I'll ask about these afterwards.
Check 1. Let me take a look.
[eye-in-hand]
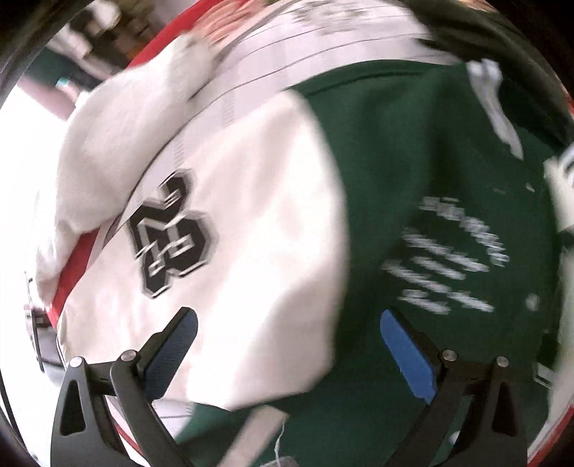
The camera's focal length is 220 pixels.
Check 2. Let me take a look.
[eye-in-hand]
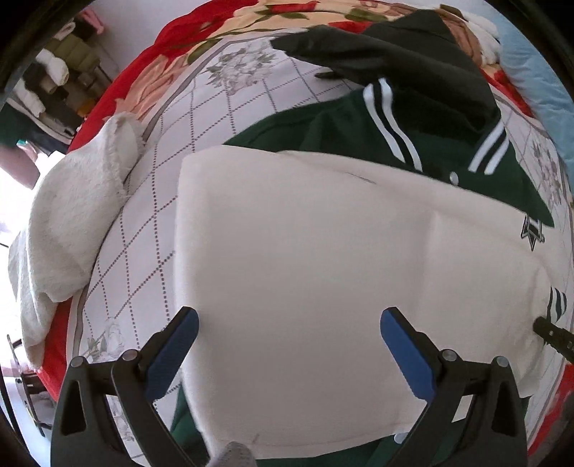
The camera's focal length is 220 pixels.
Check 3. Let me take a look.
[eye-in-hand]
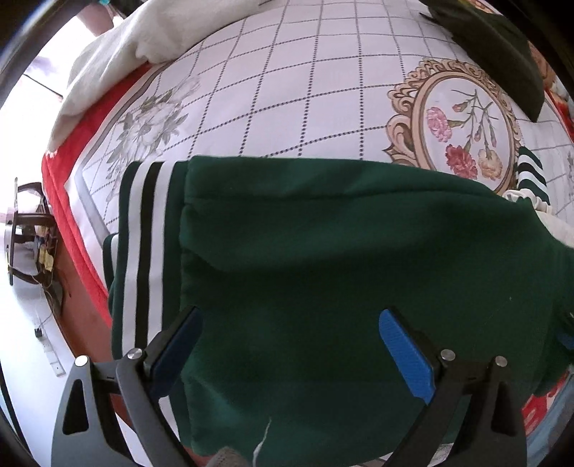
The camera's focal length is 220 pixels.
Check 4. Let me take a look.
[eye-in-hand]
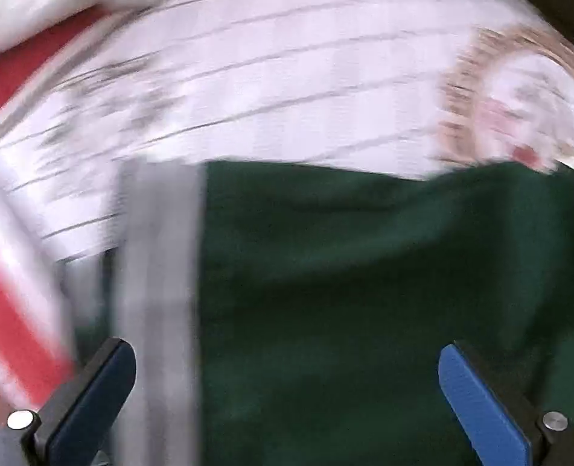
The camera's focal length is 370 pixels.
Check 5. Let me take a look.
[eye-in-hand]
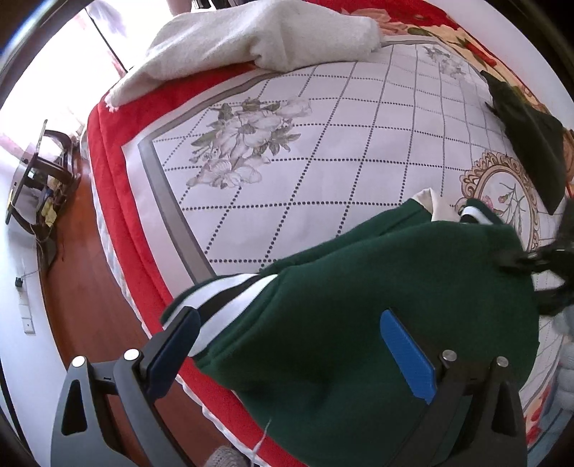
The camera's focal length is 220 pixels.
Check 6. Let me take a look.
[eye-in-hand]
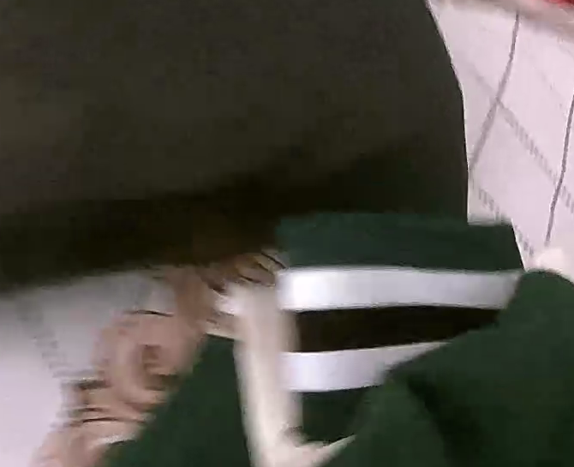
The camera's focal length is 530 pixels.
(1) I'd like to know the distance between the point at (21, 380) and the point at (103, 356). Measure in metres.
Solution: 0.03
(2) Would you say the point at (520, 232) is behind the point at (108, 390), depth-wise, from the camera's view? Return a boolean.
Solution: True
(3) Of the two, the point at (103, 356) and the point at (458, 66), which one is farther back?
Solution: point at (458, 66)
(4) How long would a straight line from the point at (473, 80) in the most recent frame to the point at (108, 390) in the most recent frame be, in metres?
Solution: 0.23
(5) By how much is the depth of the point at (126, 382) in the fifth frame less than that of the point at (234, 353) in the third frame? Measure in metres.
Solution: 0.10
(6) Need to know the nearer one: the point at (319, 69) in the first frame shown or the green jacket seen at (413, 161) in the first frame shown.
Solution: green jacket seen at (413, 161) in the first frame shown
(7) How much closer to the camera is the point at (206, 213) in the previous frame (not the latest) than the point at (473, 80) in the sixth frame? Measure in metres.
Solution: 0.05
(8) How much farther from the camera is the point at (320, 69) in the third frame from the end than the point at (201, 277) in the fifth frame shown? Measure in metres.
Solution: 0.10
